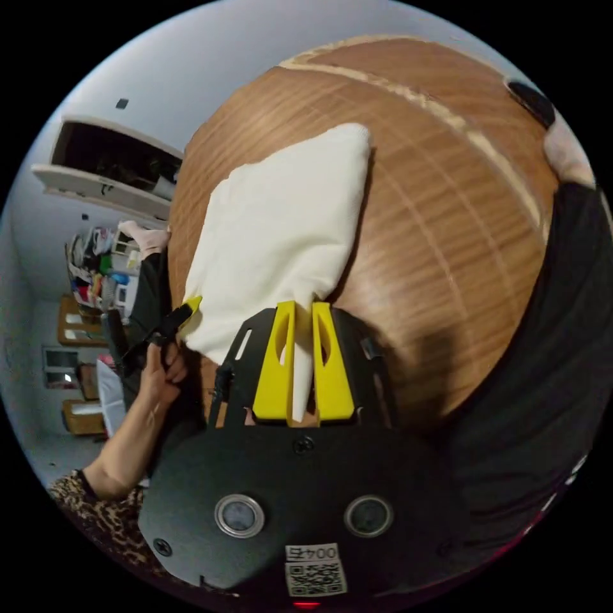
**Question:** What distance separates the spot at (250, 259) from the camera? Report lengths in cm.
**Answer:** Looks like 28.1 cm.

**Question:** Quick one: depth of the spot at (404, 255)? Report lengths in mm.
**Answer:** Estimated at 200 mm.

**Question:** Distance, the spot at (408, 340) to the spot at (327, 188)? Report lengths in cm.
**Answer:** roughly 23.5 cm

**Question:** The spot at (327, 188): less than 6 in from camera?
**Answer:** No.

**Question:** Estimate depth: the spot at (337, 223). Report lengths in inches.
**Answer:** Roughly 8.6 in from the viewpoint.

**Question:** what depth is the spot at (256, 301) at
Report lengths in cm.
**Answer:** I'd estimate 28.2 cm.

